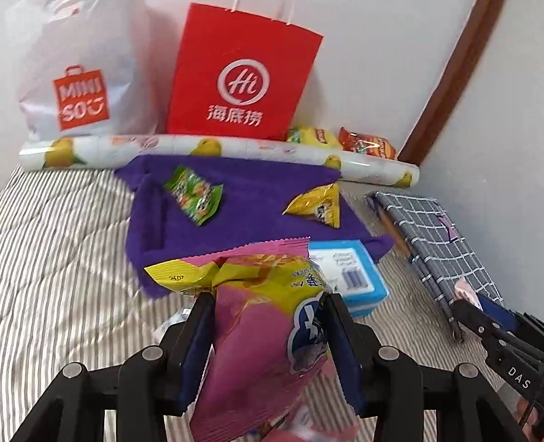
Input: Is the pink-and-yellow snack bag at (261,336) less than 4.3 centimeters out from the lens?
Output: No.
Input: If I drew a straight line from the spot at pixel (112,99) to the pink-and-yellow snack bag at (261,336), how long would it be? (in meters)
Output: 0.418
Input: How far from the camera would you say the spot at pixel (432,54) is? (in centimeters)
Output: 57.4
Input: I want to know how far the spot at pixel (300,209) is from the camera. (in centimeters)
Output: 43.9
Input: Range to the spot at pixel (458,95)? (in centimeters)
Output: 62.1
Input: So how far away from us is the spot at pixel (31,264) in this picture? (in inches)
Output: 9.5
